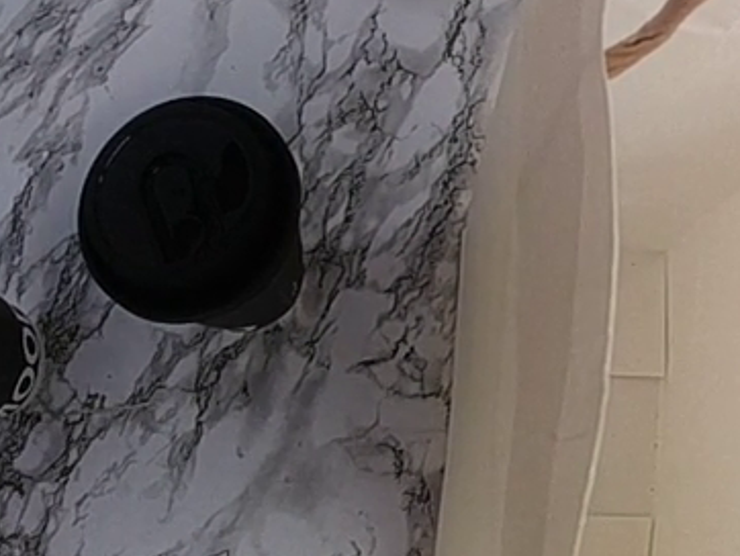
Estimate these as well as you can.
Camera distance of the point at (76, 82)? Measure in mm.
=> The distance between the lens and the point at (76, 82) is 395 millimetres.
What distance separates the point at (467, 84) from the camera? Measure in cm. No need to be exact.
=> The camera sees the point at (467, 84) at a depth of 38 centimetres.
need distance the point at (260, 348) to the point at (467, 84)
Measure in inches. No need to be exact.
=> From the point at (260, 348) to the point at (467, 84) it is 7 inches.
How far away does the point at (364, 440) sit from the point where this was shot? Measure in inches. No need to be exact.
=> Along the camera's viewing axis, the point at (364, 440) is 13 inches out.
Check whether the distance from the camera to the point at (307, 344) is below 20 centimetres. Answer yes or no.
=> no
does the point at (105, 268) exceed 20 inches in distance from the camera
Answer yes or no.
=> no
